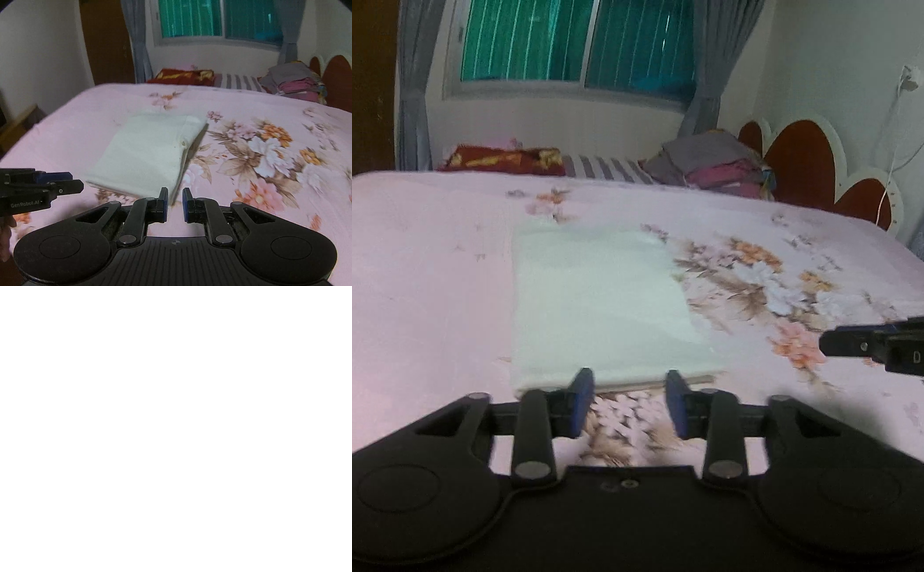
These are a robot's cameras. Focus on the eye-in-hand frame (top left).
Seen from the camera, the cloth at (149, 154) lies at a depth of 0.295 metres.
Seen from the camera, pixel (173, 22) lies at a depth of 1.599 metres.
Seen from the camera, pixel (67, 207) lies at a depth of 0.249 metres.
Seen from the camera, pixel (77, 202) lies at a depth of 0.259 metres.
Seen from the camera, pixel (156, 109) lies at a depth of 0.515 metres.
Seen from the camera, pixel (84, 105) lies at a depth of 0.625 metres.
